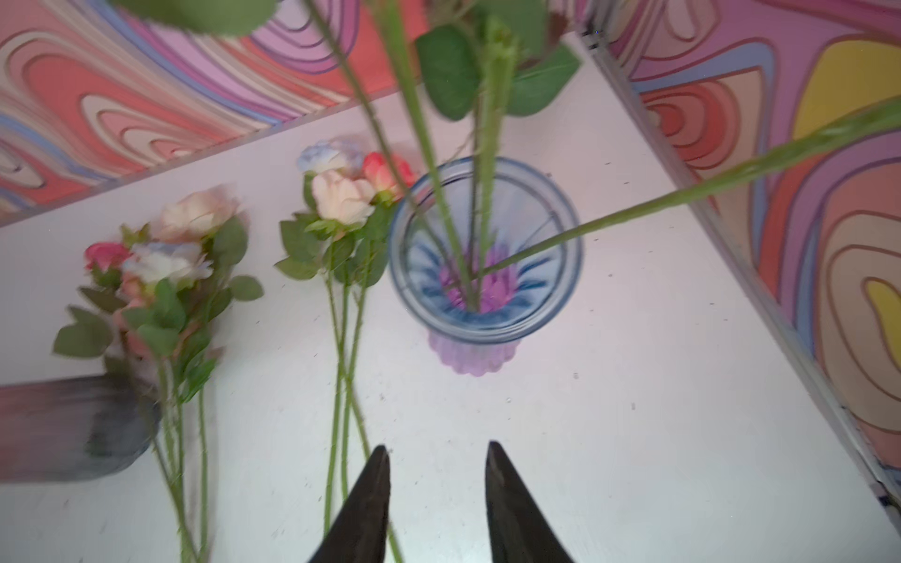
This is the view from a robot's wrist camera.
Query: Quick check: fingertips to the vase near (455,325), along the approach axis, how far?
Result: approximately 6.9 cm
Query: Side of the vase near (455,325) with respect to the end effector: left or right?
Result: right
